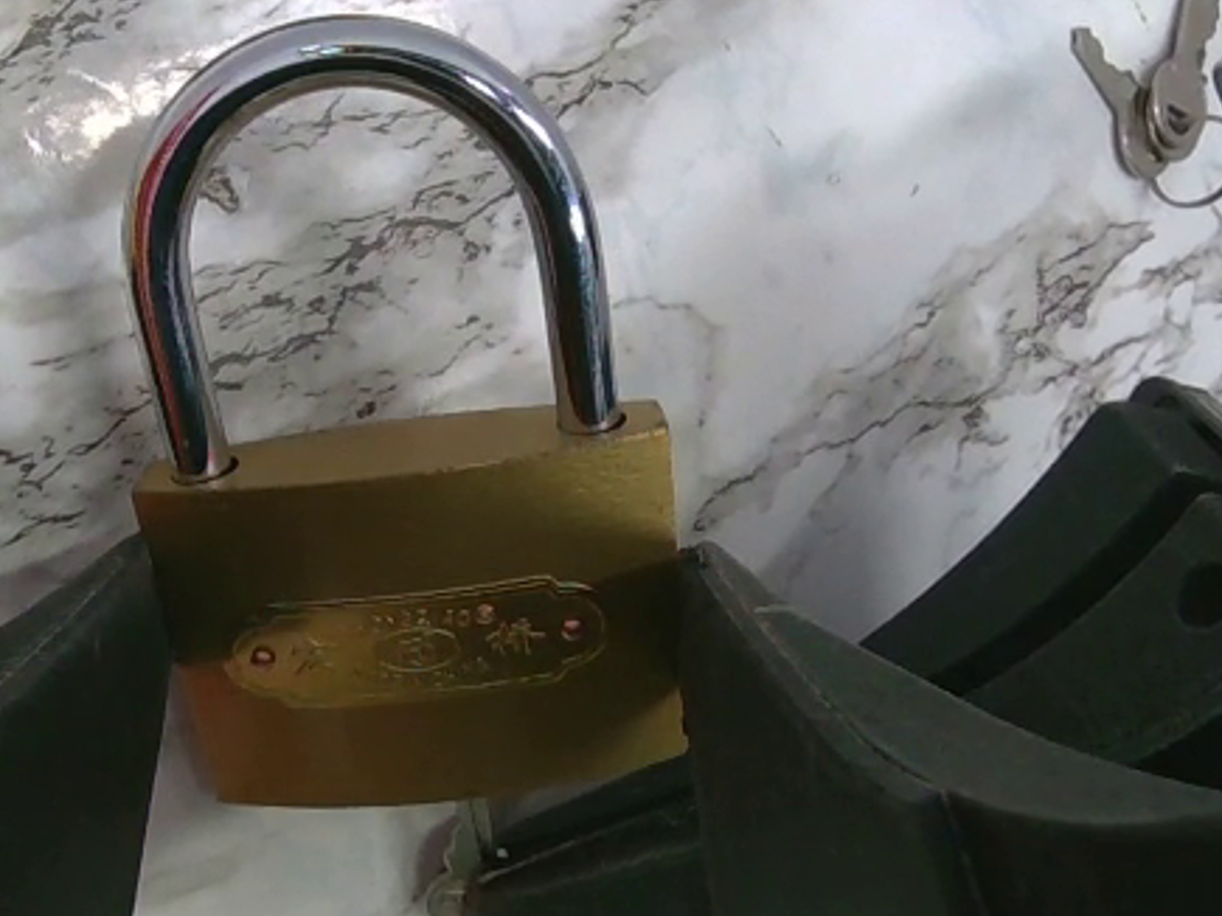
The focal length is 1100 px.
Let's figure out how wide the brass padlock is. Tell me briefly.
Around 54mm across.
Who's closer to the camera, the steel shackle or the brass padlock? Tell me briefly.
The steel shackle, I think.
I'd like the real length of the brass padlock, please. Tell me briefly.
Around 98mm long.
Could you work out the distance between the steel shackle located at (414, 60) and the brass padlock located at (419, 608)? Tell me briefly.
roughly 65mm
